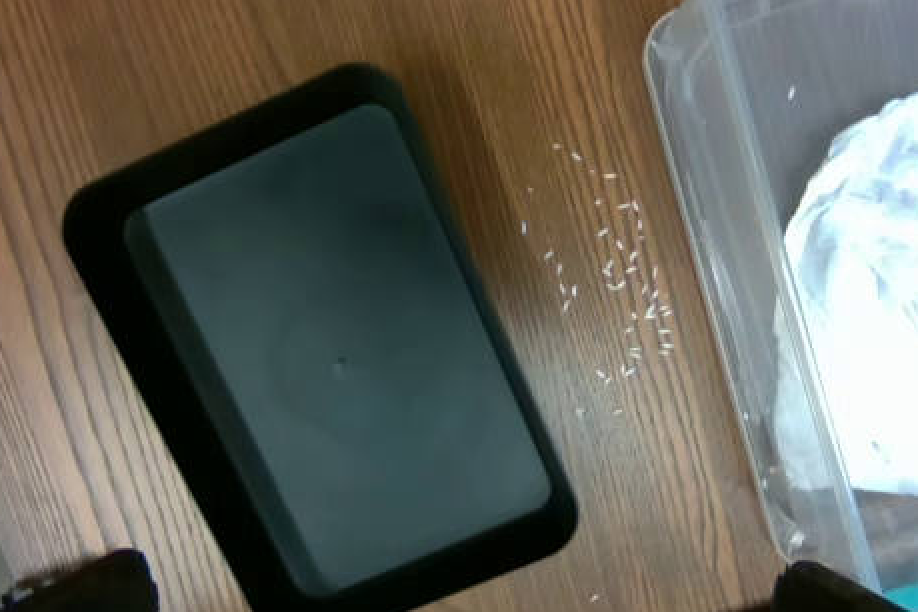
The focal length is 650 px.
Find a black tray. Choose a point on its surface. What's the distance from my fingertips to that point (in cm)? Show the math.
Where the fingertips would meet: pixel (462, 587), depth ≈ 9.5 cm
Black tray: pixel (269, 253), depth ≈ 36.2 cm
Forward = object depth - fingertip depth = 36.2 - 9.5 = 26.7 cm
Right of the fingertips ≈ -11.0 cm
Down from the fingertips ≈ -9.2 cm
Straight-line distance = sqrt(forward^2 + right^2 + down^2) = sqrt(26.7^2 + (-11.0)^2 + (-9.2)^2) = 30.3 cm
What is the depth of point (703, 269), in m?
0.360
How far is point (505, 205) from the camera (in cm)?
35.8
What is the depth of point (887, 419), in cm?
34.8
